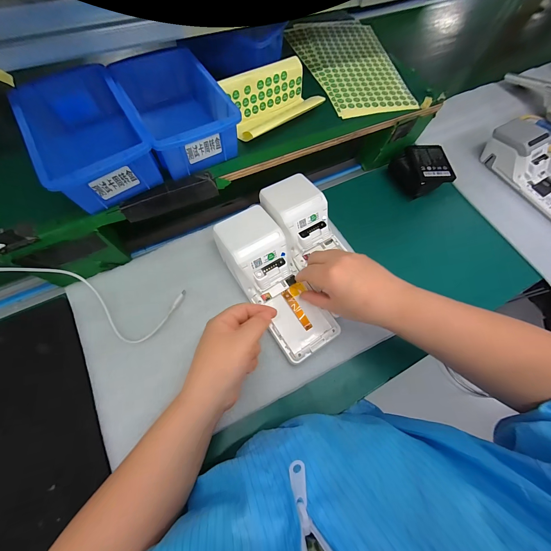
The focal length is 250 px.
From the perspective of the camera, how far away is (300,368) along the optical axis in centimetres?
31.7

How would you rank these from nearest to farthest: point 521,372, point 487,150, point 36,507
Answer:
point 521,372, point 36,507, point 487,150

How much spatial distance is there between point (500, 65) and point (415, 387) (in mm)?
1348

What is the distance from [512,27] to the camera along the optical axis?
0.971m

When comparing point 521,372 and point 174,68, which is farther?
point 174,68

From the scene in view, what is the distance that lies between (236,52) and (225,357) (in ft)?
1.235

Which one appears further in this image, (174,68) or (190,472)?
(174,68)

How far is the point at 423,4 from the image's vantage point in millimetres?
759

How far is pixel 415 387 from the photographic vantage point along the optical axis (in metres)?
0.594

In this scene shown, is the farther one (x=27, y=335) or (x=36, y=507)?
(x=27, y=335)

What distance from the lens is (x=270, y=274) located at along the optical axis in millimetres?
323

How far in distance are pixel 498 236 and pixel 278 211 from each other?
38.0cm

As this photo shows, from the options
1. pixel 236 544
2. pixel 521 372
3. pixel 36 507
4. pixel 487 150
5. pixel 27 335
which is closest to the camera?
pixel 236 544

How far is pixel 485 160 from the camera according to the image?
477 mm

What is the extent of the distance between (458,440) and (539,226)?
432 mm

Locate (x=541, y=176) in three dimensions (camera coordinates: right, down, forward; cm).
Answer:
(48.9, -18.2, 46.4)

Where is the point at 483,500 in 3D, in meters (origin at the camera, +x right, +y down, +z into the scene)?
(0.125, 0.135, 0.152)

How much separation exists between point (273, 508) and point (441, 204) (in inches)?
19.82

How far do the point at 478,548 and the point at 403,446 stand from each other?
65 mm

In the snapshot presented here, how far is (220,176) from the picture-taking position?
302mm

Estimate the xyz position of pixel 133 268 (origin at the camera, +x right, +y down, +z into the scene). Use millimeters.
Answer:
(-196, -10, 347)

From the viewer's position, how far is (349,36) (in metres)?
0.434

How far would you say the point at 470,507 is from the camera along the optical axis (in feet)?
0.494
